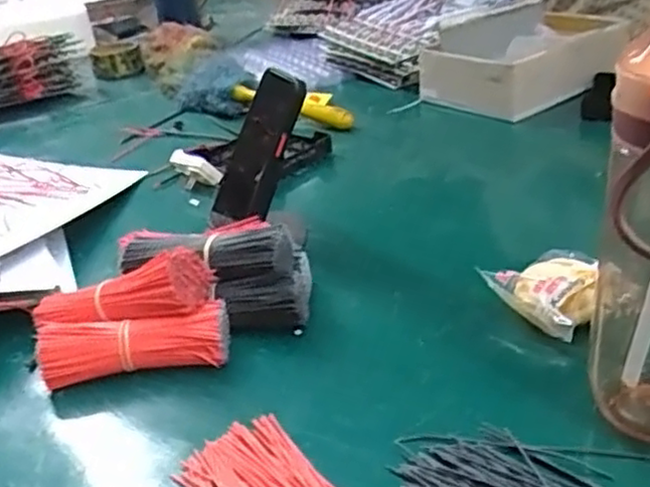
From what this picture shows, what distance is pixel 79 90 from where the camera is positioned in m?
1.195

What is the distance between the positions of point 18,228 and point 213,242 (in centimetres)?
20.2

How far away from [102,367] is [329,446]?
165 millimetres

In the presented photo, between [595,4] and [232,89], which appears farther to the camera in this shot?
[595,4]

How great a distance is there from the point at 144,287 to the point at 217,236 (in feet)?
0.222

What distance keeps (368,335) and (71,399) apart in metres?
0.198

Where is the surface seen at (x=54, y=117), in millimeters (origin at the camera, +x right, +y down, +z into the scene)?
(-389, -182, 1041)

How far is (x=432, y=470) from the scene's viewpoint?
357mm

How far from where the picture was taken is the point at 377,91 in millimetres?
1004

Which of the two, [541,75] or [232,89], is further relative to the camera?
[232,89]

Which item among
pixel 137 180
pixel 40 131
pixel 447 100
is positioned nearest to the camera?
pixel 137 180

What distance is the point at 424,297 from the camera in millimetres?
513

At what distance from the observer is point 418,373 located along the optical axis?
0.440m

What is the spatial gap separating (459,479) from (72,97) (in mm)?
1001

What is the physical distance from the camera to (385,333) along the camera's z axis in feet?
1.581

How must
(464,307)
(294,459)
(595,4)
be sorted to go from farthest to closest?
1. (595,4)
2. (464,307)
3. (294,459)

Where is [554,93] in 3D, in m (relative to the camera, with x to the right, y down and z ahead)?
(0.271, -0.177, 0.825)

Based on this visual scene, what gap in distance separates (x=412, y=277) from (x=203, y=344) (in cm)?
17.2

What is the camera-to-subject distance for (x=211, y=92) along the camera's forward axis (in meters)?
0.955

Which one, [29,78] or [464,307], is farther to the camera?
[29,78]

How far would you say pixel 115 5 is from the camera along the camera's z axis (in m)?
1.583

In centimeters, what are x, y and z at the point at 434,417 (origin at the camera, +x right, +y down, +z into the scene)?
(6.3, 9.9, 39.8)

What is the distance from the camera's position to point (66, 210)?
669mm
